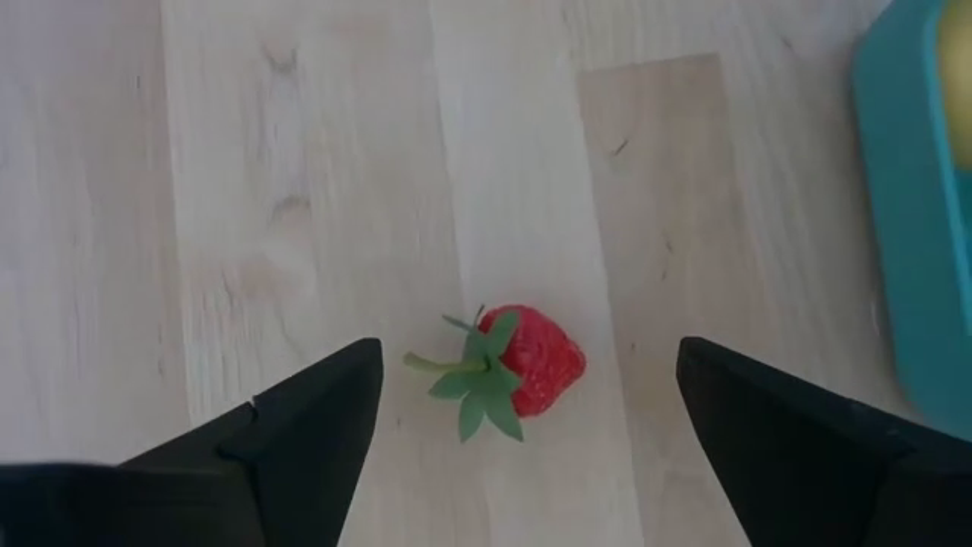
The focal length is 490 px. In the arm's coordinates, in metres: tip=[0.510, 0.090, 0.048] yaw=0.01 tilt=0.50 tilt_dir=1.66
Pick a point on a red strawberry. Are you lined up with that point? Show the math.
Red strawberry: pixel (524, 362)
Going straight down, the gripper lands at: (532, 362)
Gap right in the picture ≈ -0.002 m
Gap up in the picture ≈ 0.000 m
Picture right, in the arm's axes = (cos(yaw), sin(yaw)) = (cos(0.01), sin(0.01)) = (1.000, 0.010)
Picture up, in the arm's axes = (-sin(yaw), cos(yaw)) = (-0.010, 1.000)
Move = gap right × picture right + gap up × picture up = -0.002 × (1.000, 0.010) + 0.000 × (-0.010, 1.000) = (-0.002, 0.000) m
Target = tip + move = (0.510, 0.090) + (-0.002, 0.000) = (0.508, 0.090) m
Length of the move = √((-0.002)² + 0.000²) = 0.002 m
Lined up (within 0.02 m)? 0.002 < 0.02, so yes
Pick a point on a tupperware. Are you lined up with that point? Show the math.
Tupperware: pixel (912, 228)
Going straight down, the gripper lands at: (532, 362)
Gap right in the picture ≈ 0.103 m
Gap up in the picture ≈ 0.035 m
Picture right, in the arm's axes = (cos(yaw), sin(yaw)) = (cos(0.01), sin(0.01)) = (1.000, 0.010)
Picture up, in the arm's axes = (-sin(yaw), cos(yaw)) = (-0.010, 1.000)
Move = gap right × picture right + gap up × picture up = 0.103 × (1.000, 0.010) + 0.035 × (-0.010, 1.000) = (0.103, 0.036) m
Target = tip + move = (0.510, 0.090) + (0.103, 0.036) = (0.613, 0.126) m
Length of the move = √(0.103² + 0.036²) = 0.109 m
Lined up (within 0.02 m)? 0.109 ≥ 0.02, so no
